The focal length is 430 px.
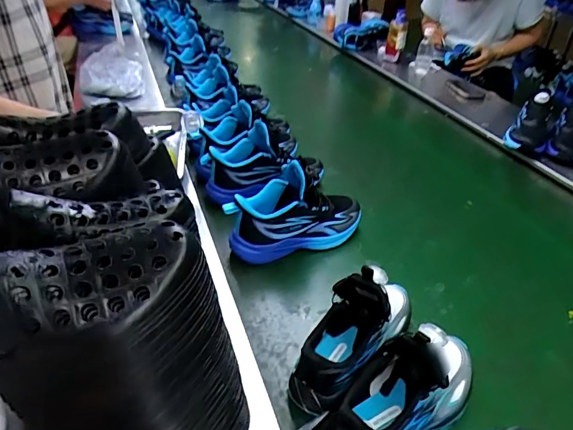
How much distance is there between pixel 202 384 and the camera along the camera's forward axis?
34.7 cm

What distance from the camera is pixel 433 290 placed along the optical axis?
67.5 centimetres

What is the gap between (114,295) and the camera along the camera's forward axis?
11.00 inches

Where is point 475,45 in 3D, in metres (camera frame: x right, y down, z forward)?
(0.793, -0.713, 1.802)

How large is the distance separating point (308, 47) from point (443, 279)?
1.646 metres

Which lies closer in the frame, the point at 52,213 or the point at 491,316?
the point at 52,213

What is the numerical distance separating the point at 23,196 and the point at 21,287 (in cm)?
9.6

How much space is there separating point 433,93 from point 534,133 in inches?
26.71

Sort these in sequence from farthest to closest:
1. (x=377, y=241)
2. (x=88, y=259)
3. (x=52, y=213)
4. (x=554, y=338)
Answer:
1. (x=377, y=241)
2. (x=554, y=338)
3. (x=52, y=213)
4. (x=88, y=259)

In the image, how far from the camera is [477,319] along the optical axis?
0.633 m

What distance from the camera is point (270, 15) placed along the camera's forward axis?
86.87 inches

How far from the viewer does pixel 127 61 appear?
1407mm

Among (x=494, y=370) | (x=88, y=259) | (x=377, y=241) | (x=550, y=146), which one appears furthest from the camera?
(x=550, y=146)

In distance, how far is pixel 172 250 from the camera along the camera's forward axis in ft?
0.986

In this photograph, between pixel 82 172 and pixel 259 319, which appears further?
pixel 259 319

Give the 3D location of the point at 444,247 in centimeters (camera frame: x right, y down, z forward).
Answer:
(28.9, 6.0, 78.4)

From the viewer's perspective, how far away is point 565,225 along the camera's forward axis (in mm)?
935

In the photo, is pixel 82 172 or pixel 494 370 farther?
pixel 494 370

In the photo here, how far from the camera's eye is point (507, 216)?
976mm

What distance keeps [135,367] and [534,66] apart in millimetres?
2782

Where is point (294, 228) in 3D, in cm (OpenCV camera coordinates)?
(1.4, 2.1, 69.8)

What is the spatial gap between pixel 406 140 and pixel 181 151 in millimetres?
641

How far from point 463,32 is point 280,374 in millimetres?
1803
